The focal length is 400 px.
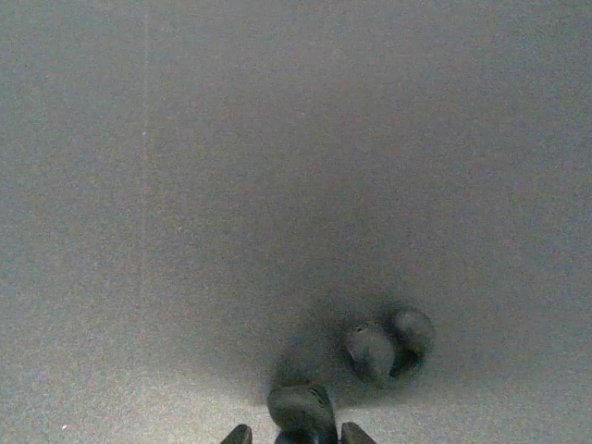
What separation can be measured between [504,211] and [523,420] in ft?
0.206

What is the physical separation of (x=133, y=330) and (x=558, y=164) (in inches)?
5.61

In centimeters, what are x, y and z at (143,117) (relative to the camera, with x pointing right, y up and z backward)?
(-5.0, 3.4, -13.0)

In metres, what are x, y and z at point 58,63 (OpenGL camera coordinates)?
(-0.080, 0.053, -0.132)

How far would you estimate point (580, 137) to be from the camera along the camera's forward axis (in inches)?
5.00

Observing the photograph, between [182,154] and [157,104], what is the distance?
0.063 feet

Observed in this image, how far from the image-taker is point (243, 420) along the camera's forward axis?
121 millimetres

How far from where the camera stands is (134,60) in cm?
13.1

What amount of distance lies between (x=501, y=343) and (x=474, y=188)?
0.157ft

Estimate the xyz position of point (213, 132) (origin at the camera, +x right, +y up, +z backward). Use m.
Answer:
(-0.027, 0.029, -0.129)

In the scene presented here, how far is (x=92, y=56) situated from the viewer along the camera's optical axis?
0.432 feet

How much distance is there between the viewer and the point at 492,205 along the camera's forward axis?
0.125 meters

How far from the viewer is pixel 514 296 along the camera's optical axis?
123 mm

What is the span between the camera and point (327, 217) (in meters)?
0.126

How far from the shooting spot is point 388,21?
13.1 centimetres

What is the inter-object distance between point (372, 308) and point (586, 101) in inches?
3.72

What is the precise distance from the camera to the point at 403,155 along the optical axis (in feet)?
0.417
